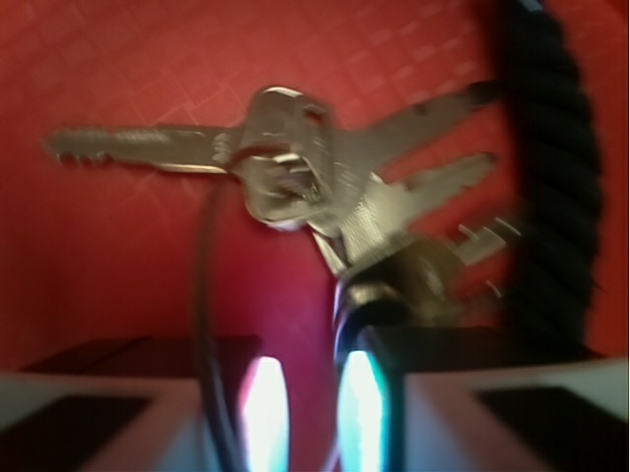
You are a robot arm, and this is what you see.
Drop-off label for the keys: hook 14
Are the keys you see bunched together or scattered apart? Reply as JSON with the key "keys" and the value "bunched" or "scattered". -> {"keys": "bunched"}
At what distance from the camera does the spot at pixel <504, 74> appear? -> That's 8 centimetres.
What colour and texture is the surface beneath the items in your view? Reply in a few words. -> Red with a woven-looking texture
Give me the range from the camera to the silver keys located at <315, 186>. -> Roughly 7 centimetres.
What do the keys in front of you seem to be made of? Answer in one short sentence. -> They seem to be made of metal.
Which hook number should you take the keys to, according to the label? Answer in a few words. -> Hook 14
